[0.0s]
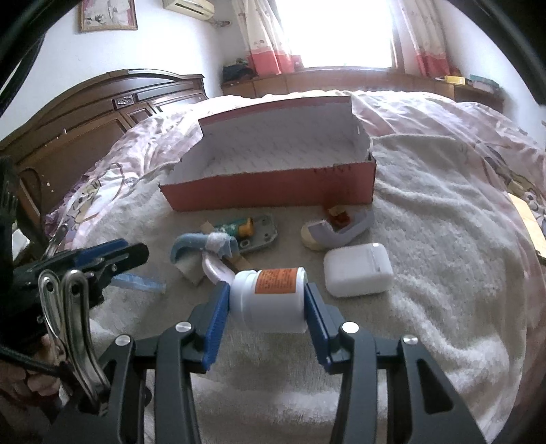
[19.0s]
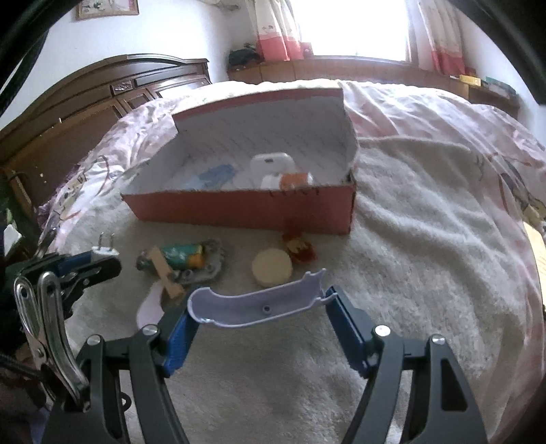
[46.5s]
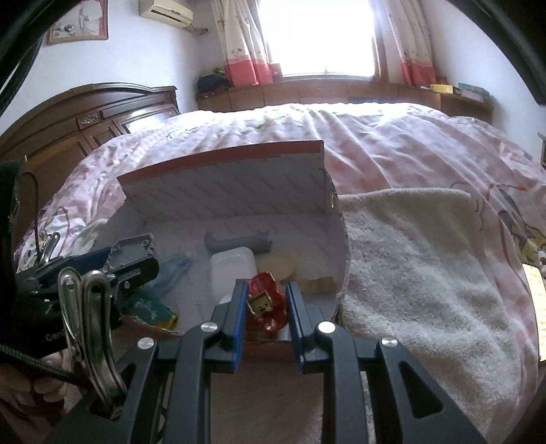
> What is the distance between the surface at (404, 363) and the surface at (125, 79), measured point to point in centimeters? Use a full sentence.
Between the surface at (404, 363) and the surface at (125, 79), the distance is 185.0 cm.
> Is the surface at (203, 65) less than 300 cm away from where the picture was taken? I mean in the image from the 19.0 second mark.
yes
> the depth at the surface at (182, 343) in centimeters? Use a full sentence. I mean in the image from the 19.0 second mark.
Seen from the camera, the surface at (182, 343) lies at a depth of 7.5 cm.
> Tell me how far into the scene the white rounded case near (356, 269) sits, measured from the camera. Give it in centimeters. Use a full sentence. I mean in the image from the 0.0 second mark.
The camera sees the white rounded case near (356, 269) at a depth of 14.5 cm.
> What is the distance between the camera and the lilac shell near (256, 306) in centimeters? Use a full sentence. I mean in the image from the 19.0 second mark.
Seen from the camera, the lilac shell near (256, 306) lies at a depth of 10.9 cm.
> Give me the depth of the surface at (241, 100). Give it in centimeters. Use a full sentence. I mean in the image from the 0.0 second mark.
Seen from the camera, the surface at (241, 100) lies at a depth of 121.9 cm.
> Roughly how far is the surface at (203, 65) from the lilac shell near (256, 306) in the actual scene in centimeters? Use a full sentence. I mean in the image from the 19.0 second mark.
In the real scene, the surface at (203, 65) and the lilac shell near (256, 306) are separated by 225.0 cm, point to point.
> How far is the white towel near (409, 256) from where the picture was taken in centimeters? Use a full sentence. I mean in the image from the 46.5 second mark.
Looking through the camera, the white towel near (409, 256) is about 16.9 cm away.
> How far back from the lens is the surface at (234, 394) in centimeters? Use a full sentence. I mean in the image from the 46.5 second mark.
The z-distance from the camera to the surface at (234, 394) is 11.8 cm.
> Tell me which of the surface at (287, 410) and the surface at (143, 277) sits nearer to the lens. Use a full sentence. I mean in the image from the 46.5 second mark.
Between the surface at (287, 410) and the surface at (143, 277), the lens is nearest to the surface at (287, 410).
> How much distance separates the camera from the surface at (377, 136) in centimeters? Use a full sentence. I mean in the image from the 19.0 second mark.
Seen from the camera, the surface at (377, 136) lies at a depth of 27.2 cm.
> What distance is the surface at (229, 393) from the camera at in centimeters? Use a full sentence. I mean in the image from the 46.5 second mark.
The z-distance from the camera to the surface at (229, 393) is 11.9 cm.
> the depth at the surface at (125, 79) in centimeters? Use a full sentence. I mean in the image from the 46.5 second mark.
The distance between the lens and the surface at (125, 79) is 96.8 cm.
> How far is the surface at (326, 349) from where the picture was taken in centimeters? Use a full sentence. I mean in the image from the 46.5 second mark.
The surface at (326, 349) appears at a camera distance of 6.9 cm.
